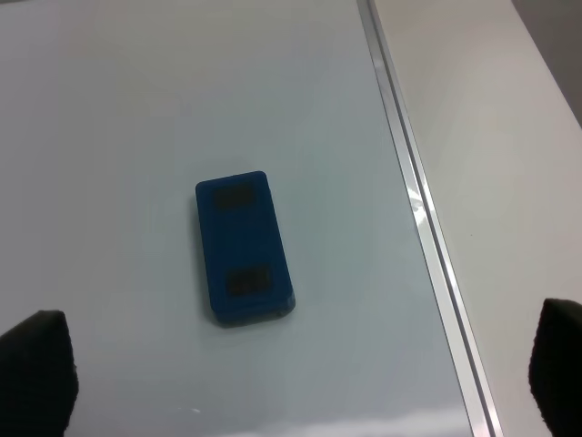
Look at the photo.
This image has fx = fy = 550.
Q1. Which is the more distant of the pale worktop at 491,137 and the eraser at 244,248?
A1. pale worktop

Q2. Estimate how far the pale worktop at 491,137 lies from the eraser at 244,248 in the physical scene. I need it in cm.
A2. 23.4

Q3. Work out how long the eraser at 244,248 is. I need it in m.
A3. 0.113

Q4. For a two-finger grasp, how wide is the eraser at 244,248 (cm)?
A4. 5.6

